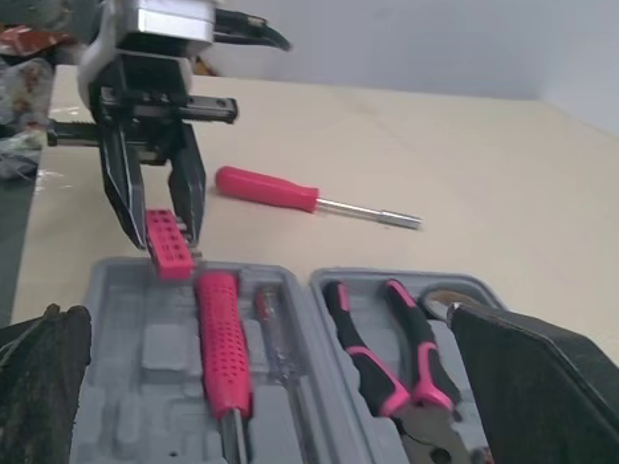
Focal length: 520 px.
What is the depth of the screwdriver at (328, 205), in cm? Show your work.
Actual size ≈ 16.7 cm
Endpoints: (216, 177), (417, 228)
Size in the image = √((417 - 216)² + (228 - 177)²) = 207 px
Depth = focal length × actual size / size in the image = 520 × 16.7 / 207 = 42.0 cm
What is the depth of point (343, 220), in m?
0.42
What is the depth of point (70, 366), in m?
0.09
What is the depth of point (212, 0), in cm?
23.0
